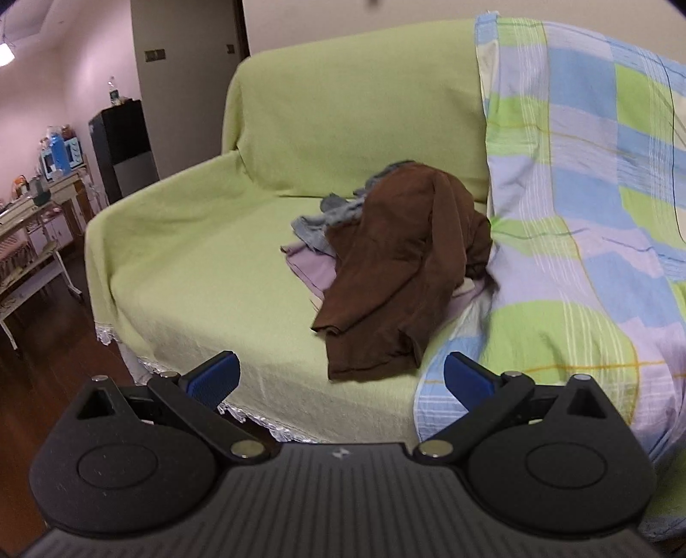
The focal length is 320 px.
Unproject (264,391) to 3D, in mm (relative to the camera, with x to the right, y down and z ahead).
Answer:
(-117, 160, 443)

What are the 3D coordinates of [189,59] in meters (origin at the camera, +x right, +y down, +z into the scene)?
(-1.238, -1.786, 1.863)

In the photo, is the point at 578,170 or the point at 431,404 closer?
the point at 431,404

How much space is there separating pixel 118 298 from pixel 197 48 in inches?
96.04

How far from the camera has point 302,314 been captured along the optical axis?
45.5 centimetres

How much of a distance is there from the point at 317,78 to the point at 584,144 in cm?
70.1

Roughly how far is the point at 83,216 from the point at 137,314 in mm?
2193

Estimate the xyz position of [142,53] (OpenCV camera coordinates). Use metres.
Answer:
(-1.444, -1.643, 1.488)

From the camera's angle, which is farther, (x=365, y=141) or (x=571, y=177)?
(x=365, y=141)

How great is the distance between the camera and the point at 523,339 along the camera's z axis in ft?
0.842

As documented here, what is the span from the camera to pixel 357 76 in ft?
2.338

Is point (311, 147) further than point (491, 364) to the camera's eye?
Yes

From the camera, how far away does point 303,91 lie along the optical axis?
2.608ft

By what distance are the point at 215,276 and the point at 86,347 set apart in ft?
4.393

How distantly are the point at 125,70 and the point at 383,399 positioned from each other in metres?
2.651

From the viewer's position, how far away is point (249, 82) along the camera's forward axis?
86.0cm

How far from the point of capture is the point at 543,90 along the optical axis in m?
0.492

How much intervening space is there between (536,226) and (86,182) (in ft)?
9.504

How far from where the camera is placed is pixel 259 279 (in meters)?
0.546

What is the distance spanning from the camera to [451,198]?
0.369 meters

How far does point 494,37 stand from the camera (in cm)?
51.0

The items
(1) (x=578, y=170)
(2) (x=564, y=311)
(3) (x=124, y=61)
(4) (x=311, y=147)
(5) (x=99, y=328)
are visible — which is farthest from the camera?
(3) (x=124, y=61)

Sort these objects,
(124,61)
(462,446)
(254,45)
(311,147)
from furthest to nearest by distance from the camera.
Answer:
(124,61)
(254,45)
(311,147)
(462,446)
